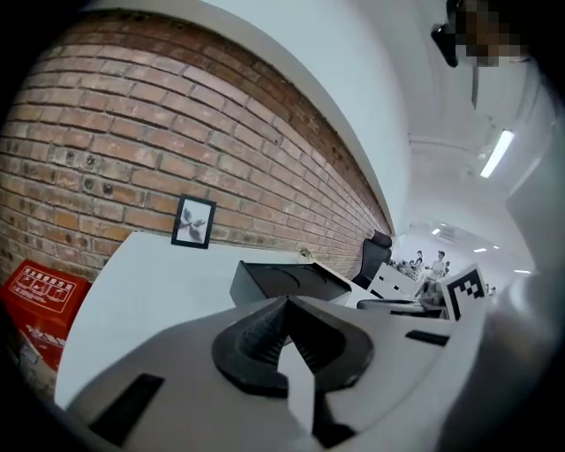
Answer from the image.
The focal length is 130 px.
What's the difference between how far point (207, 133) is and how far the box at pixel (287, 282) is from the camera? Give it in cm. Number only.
7.3
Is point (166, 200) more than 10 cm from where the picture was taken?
Yes.
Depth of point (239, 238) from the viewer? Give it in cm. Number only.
50.0
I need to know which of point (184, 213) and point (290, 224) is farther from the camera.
point (290, 224)
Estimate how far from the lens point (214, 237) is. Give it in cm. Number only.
43.8
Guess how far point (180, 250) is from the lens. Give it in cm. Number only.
30.9
